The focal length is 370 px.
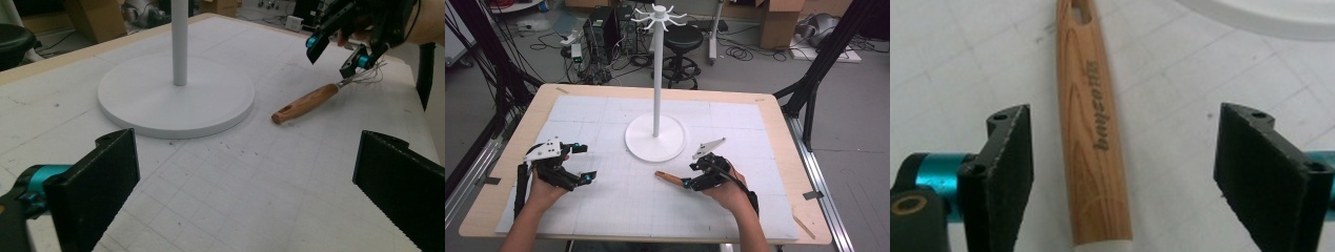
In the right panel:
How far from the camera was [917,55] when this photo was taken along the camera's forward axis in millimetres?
171

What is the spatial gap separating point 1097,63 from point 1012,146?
76 mm

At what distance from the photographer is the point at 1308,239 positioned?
7.4 cm

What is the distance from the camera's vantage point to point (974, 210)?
0.068m

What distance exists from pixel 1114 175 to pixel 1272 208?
0.065 meters

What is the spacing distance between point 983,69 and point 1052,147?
0.165 feet

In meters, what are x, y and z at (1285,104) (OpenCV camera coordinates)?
(0.074, -0.010, 0.165)

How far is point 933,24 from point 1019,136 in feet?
0.383

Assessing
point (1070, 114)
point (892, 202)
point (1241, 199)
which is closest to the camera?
point (892, 202)

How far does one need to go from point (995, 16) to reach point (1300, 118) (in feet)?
0.479

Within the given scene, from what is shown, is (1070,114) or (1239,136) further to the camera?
(1070,114)

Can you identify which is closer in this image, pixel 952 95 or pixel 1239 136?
pixel 1239 136

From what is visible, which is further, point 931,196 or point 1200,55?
point 1200,55

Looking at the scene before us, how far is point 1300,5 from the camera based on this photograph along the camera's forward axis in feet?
0.547

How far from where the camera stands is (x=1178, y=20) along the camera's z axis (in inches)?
7.04

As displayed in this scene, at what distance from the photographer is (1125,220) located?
0.133 metres

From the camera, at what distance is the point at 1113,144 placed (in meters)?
0.141

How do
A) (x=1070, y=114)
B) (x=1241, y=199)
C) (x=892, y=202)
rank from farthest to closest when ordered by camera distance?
(x=1070, y=114) → (x=1241, y=199) → (x=892, y=202)

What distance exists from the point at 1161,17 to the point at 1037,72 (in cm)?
6.4

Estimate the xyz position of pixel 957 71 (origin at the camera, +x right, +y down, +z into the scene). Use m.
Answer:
(-0.072, -0.026, 0.168)

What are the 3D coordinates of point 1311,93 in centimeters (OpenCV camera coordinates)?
(8.6, -1.4, 16.6)

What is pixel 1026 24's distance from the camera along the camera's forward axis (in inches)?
6.90

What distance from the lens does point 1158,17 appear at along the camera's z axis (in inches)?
7.05
